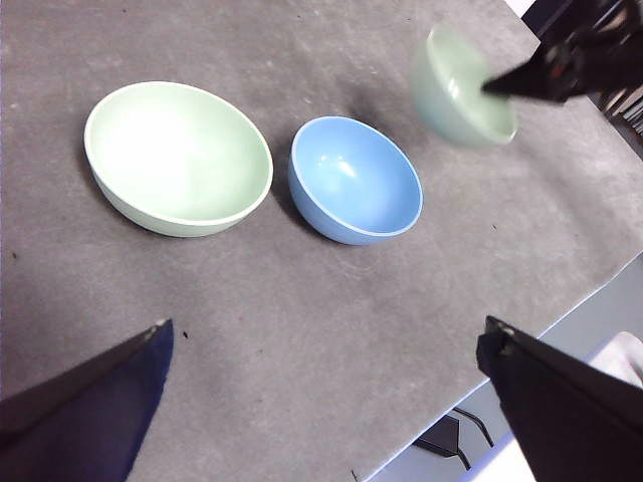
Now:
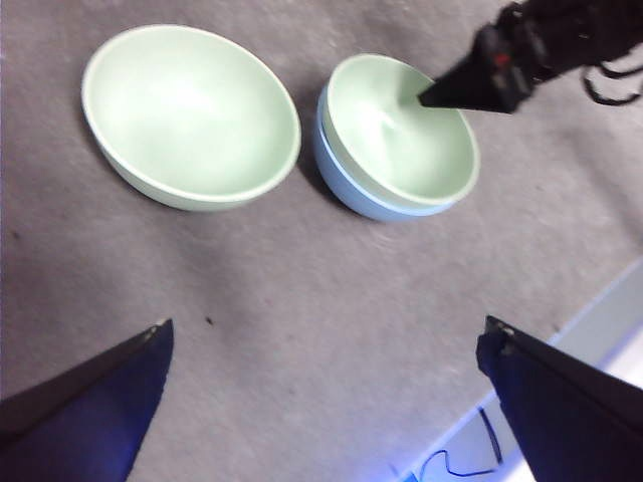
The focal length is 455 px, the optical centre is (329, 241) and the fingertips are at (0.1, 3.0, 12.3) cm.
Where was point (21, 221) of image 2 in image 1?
[21, 244]
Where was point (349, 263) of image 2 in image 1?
[317, 287]
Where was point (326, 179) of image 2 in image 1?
[298, 212]
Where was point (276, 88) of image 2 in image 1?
[254, 134]
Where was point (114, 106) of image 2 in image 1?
[110, 147]
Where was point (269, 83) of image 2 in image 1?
[248, 130]
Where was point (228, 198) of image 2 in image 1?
[208, 222]
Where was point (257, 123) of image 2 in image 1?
[237, 162]
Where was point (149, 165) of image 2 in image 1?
[138, 196]
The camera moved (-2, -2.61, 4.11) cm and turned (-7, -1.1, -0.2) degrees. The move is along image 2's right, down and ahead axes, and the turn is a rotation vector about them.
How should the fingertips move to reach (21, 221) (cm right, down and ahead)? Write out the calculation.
Match in image 1: (21, 244)
Lens distortion: small
With the camera's turn undone = (21, 244) rotated by (7, 1.1, 0.2) degrees = (32, 187)
Parallax in y = 187 − 221 = -34 px
Pixels from centre = 187 − 241 = -54 px
Depth = (focal length × move down − pixels from centre × move ahead) ÷ parallax = (455 × (-2.61) − (-54) × 4.11) ÷ (-34) = (-1187.55 − (-221.94)) ÷ (-34) = -965.61 ÷ (-34) = 28.4 cm
Right of the camera ≈ -19.0 cm
Down from the camera ≈ -1.3 cm
Offset = (right, down, depth) − fingertips = (-19.0, -1.3, 28.4) − (0.1, 3.0, 12.3) = (-19.1, -4.3, 16.1) cm
Between the fingers? no
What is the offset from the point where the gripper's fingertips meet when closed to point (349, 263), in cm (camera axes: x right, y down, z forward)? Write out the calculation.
Match in image 1: (317, 287)
Lens distortion: small
With the camera's turn undone = (317, 287) rotated by (7, 1.1, 0.2) degrees = (326, 231)
Parallax in y = 231 − 263 = -32 px
Pixels from centre = 231 − 241 = -10 px
Depth = (focal length × move down − pixels from centre × move ahead) ÷ parallax = (455 × (-2.61) − (-10) × 4.11) ÷ (-32) = (-1187.55 − (-41.1)) ÷ (-32) = -1146.45 ÷ (-32) = 35.8 cm
Right of the camera = (x − centre x) × depth ÷ focal length = (349 − 329) × 35.8 ÷ 455 = 1.6 cm
Down from the camera = (y − centre y) × depth ÷ focal length = (263 − 241) × 35.8 ÷ 455 = 1.7 cm
Offset = (right, down, depth) − fingertips = (1.6, 1.7, 35.8) − (0.1, 3.0, 12.3) = (1.5, -1.3, 23.5) cm
Between the fingers? no
